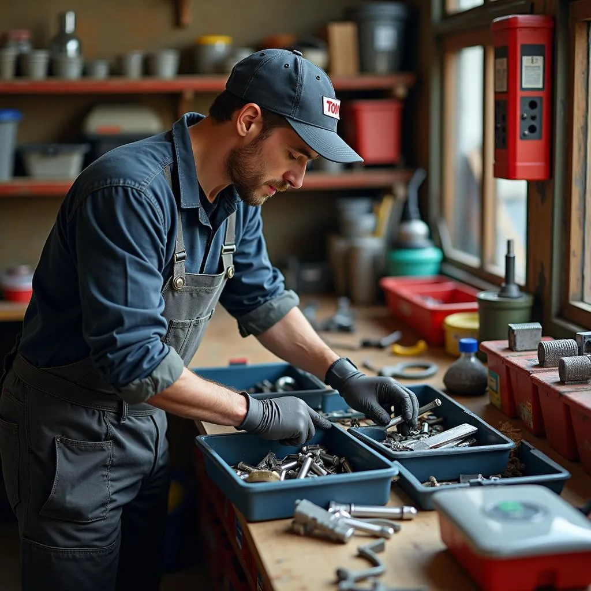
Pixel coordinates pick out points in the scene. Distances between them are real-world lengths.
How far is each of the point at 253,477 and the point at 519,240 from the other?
10.6 feet

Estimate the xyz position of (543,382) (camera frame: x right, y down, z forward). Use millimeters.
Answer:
(612, 215, 2084)

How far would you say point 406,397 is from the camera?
7.16 feet

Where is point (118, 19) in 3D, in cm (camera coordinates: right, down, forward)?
(-85, -132, 405)

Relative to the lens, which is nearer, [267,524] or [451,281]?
[267,524]

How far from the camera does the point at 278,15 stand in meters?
4.16

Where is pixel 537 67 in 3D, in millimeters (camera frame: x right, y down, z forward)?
(742, -699, 2592)

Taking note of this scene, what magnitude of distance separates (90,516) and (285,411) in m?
0.57

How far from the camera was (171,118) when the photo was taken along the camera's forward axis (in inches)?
164

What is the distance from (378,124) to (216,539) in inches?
82.4

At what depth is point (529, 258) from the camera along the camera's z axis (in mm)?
2811

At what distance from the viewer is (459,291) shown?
3449 mm

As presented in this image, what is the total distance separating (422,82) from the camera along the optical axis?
3.95 m

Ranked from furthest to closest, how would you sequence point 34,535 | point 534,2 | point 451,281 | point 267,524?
point 451,281, point 534,2, point 34,535, point 267,524

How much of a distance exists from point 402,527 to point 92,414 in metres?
0.83

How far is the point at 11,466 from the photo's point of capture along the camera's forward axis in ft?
7.13

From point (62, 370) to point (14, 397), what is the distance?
0.20 m

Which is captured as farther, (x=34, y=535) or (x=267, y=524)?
(x=34, y=535)

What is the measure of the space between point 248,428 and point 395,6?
253 cm

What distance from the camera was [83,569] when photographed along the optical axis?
6.89ft

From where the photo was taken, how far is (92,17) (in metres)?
4.03

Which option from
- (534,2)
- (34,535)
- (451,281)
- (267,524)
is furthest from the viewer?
(451,281)
